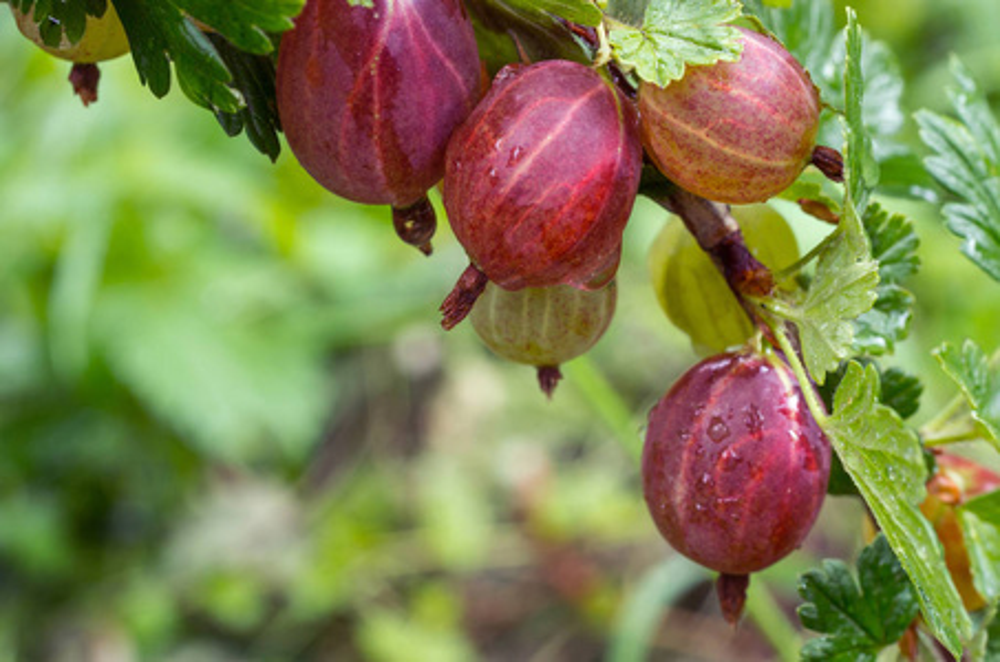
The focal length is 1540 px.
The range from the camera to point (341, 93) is 16.0 cm.
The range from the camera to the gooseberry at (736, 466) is 16.9 cm.
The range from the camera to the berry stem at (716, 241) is 17.7 cm.
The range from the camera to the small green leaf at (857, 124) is 17.2 cm.
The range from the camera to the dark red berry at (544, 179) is 15.8 cm.
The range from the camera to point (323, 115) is 16.1 cm.
